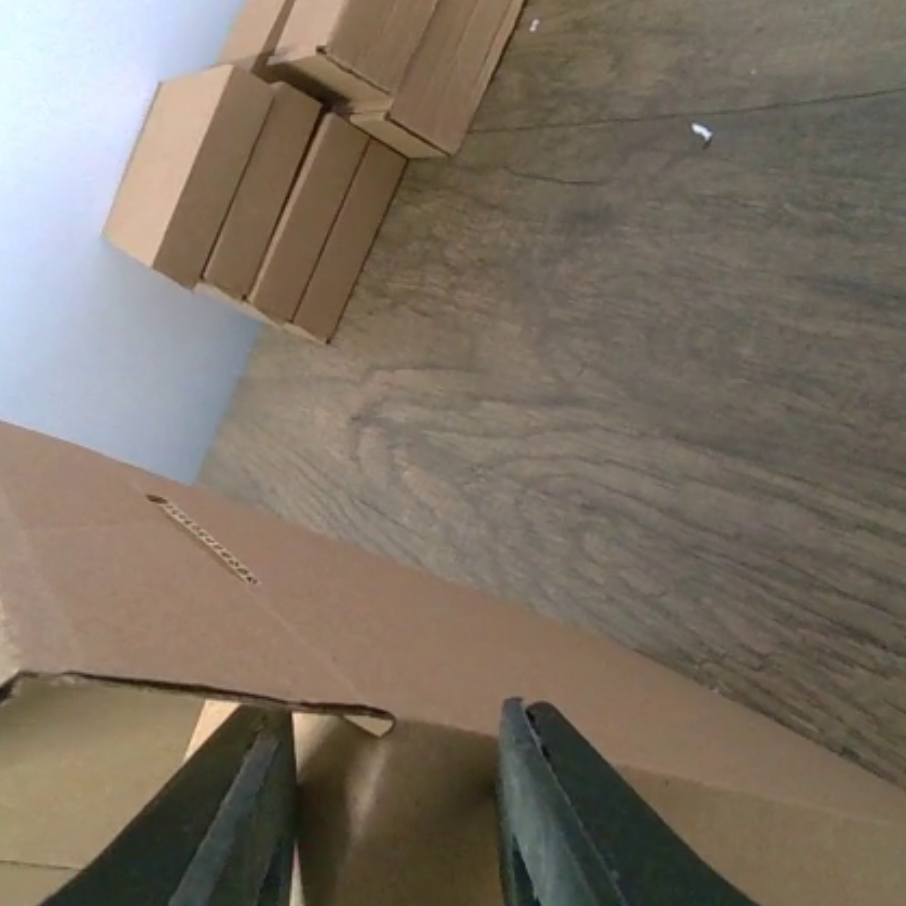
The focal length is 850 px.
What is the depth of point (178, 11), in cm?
66.2
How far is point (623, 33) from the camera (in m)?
0.421
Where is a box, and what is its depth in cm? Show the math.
Location: (193, 152)
Opposite edges: (147, 265), (226, 66)
Span in pixels = sqrt((226 - 147)^2 + (265 - 66)^2) = 214 px
Physical span: about 12.8 cm
Depth = focal length * physical span / span in pixels = 850 * 12.8 / 214 = 50.8 cm
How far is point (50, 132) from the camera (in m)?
0.645
